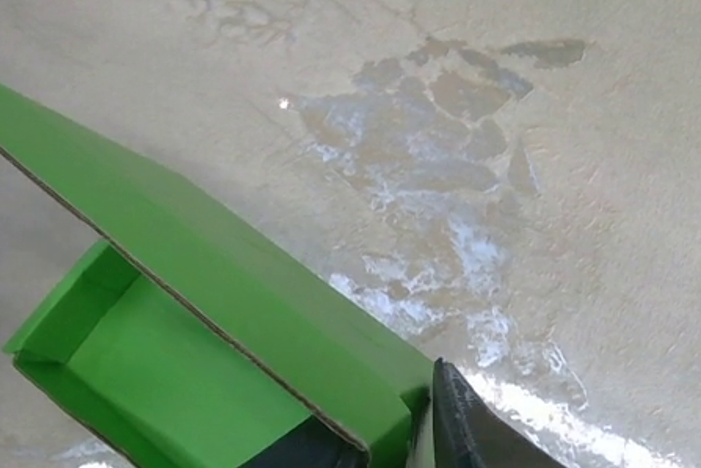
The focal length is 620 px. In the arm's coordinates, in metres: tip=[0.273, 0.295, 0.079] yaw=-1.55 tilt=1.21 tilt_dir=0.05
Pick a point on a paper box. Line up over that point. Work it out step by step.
Paper box: at (195, 371)
Spot straight below the gripper: (420, 415)
Error right in the image ≈ -0.078 m
Error up in the image ≈ 0.015 m
Image right, in the arm's axes = (cos(yaw), sin(yaw)) = (cos(-1.55), sin(-1.55)) = (0.021, -1.000)
Image up, in the arm's axes = (-sin(yaw), cos(yaw)) = (1.000, 0.021)
Move = error right · image right + error up · image up = -0.078 · (0.021, -1.000) + 0.015 · (1.000, 0.021) = (0.013, 0.078) m
New position = tip + move = (0.273, 0.295) + (0.013, 0.078) = (0.286, 0.373) m
Length of the move = √(0.013² + 0.078²) = 0.079 m
Lined up before moving (within 0.02 m)? 0.079 ≥ 0.02, so no
